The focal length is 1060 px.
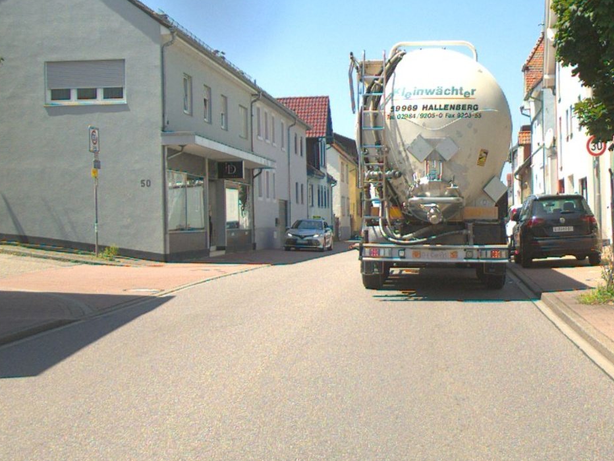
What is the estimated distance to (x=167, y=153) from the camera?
106 feet

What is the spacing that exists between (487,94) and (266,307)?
453cm

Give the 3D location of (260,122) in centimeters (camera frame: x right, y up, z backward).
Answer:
(-213, 479, -4969)

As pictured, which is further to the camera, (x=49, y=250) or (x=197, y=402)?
(x=49, y=250)

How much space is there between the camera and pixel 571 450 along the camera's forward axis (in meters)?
6.35

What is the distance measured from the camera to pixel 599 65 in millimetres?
14714

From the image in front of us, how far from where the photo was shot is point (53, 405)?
28.1 feet

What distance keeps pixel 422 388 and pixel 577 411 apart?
1.46 m

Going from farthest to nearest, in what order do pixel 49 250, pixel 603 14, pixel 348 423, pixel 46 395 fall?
pixel 49 250
pixel 603 14
pixel 46 395
pixel 348 423

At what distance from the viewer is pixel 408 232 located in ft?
54.5

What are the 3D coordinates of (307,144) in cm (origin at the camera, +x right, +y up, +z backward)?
(4, 561, -7281)

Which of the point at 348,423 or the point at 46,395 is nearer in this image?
the point at 348,423

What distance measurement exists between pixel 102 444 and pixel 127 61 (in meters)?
26.4

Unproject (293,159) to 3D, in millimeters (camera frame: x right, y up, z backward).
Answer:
(-751, 3829, -60158)

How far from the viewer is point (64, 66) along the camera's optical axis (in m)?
32.6

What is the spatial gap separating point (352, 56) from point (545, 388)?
858 centimetres

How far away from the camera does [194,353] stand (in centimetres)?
1103

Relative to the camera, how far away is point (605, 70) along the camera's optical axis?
14984mm

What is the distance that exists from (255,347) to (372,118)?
19.7 feet

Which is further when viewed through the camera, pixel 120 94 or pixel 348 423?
pixel 120 94

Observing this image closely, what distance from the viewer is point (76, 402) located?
28.8 ft

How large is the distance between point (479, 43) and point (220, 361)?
8.09 metres

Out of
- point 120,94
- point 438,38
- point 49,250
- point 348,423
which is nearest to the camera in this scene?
point 348,423
